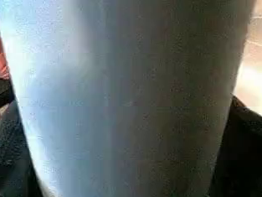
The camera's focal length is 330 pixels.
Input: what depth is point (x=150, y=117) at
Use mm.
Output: Approximately 54 mm.
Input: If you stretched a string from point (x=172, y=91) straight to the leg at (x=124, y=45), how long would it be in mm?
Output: Around 11 mm.
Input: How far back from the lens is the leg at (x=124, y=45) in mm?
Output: About 48 mm from the camera.
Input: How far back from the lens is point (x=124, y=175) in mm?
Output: It's about 61 mm away.
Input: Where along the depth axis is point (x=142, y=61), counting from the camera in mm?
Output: 49 mm.
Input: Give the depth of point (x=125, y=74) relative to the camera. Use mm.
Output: 50 mm.
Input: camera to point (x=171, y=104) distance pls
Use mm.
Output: Around 54 mm.
